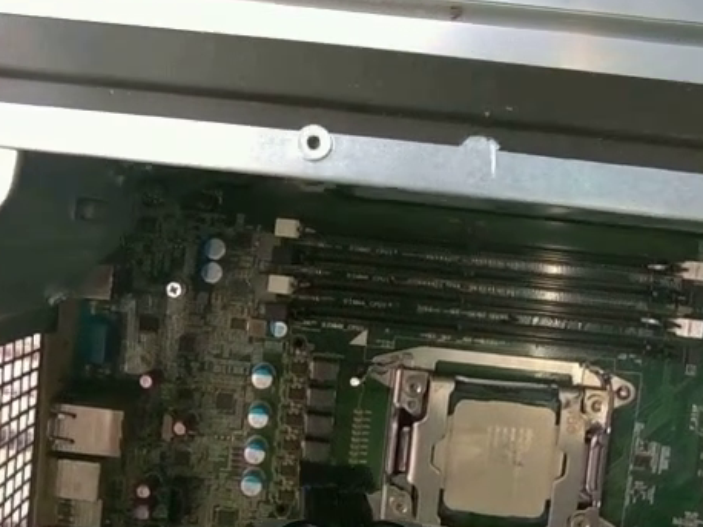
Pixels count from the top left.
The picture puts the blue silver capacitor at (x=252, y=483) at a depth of 23.3 cm.
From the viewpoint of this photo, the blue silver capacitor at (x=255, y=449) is 23.2 cm away.
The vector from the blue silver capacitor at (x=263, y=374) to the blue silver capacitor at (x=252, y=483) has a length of 4.3 cm.
